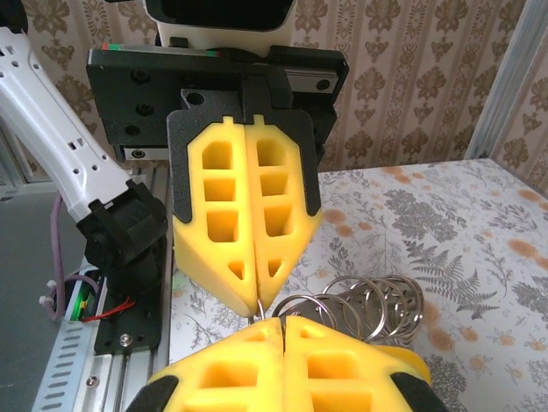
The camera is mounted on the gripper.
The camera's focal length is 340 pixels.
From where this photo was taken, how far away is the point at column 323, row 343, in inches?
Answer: Roughly 3.0 in
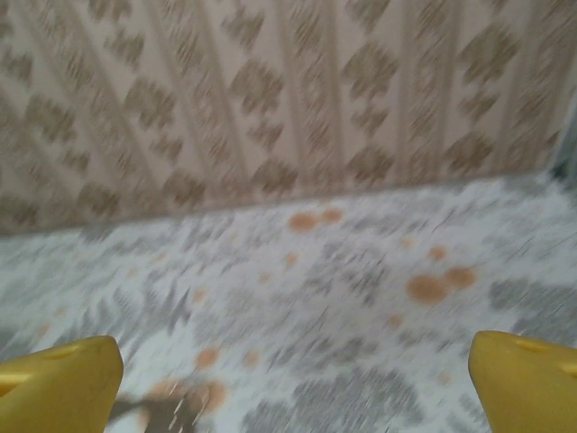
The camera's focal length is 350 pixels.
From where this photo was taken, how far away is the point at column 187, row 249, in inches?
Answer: Roughly 18.7 in
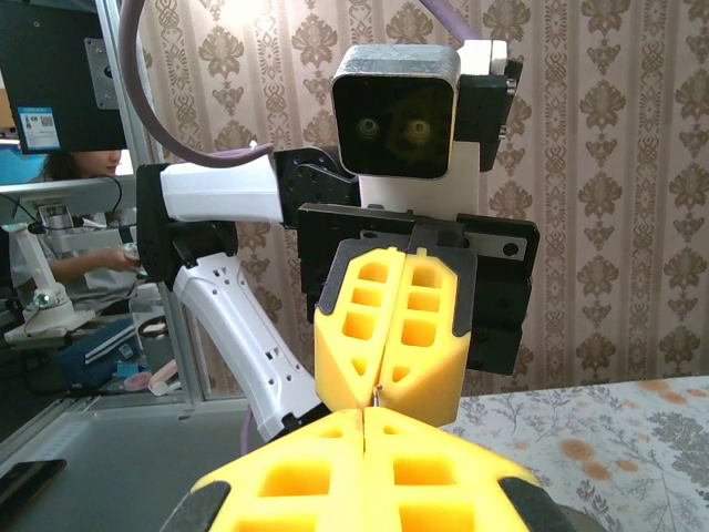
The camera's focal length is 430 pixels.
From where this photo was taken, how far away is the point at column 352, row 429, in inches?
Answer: Roughly 3.1 in
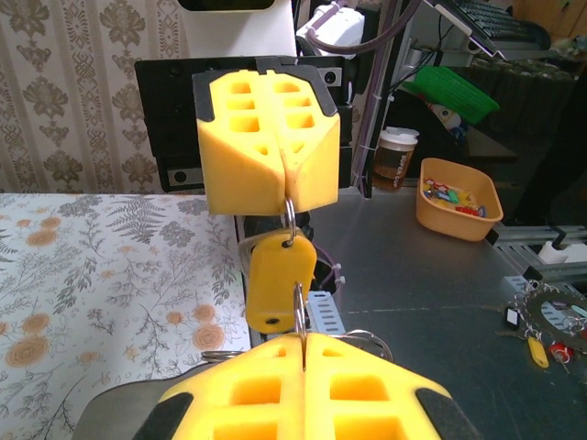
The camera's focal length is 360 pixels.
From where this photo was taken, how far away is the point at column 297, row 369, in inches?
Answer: Roughly 2.8 in
